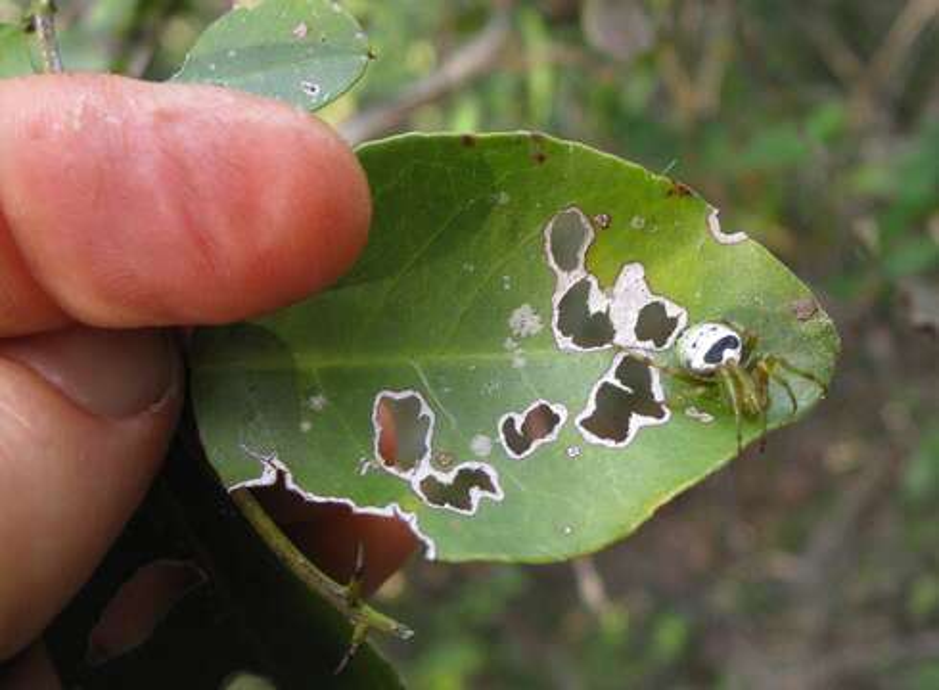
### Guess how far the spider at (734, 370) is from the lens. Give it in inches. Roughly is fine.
about 5 in

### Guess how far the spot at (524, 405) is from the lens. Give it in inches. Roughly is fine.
about 5 in

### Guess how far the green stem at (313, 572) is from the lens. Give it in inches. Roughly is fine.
about 5 in

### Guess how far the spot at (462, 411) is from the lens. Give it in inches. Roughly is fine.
about 5 in

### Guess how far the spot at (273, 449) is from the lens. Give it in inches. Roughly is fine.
about 5 in

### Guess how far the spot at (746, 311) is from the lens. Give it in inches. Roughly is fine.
about 5 in

